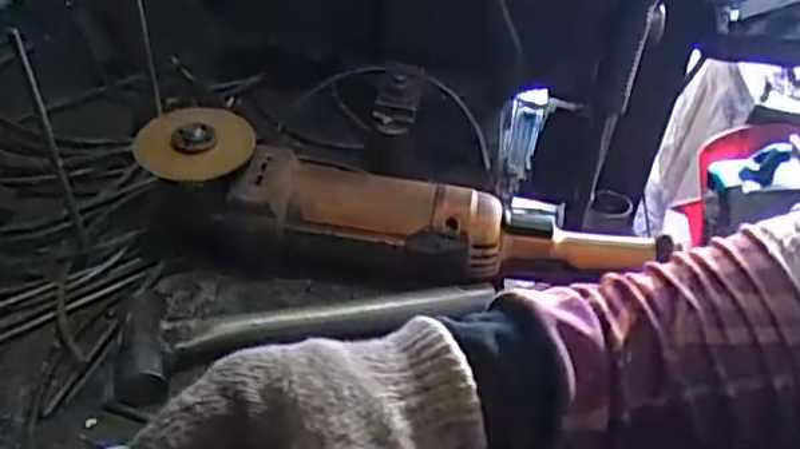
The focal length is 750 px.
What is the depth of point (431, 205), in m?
0.490
